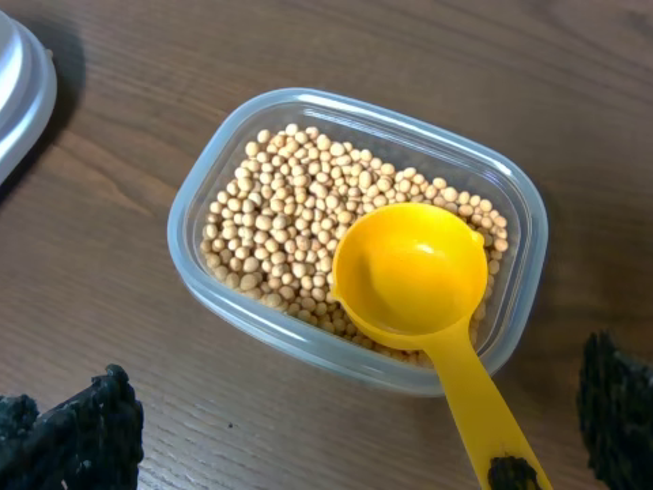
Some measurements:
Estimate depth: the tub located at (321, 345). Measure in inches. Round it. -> 7
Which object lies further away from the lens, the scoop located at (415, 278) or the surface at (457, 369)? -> scoop located at (415, 278)
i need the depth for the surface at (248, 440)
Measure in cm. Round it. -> 23
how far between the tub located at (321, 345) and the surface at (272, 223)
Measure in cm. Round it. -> 7
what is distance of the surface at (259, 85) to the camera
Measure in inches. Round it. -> 12
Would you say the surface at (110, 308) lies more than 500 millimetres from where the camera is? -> no
